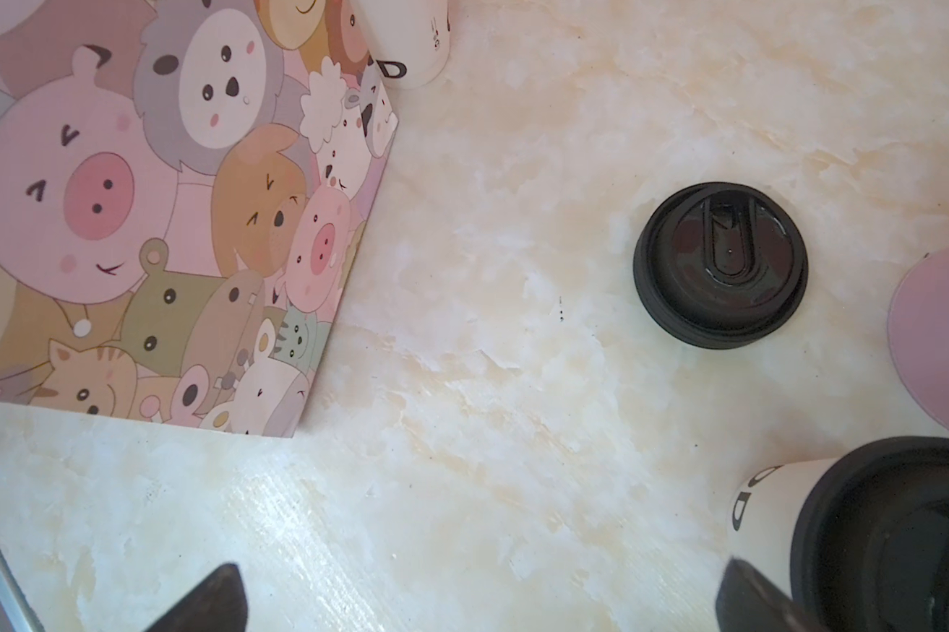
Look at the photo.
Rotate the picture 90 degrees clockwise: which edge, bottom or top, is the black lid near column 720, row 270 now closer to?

bottom

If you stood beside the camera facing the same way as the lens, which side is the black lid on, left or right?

right

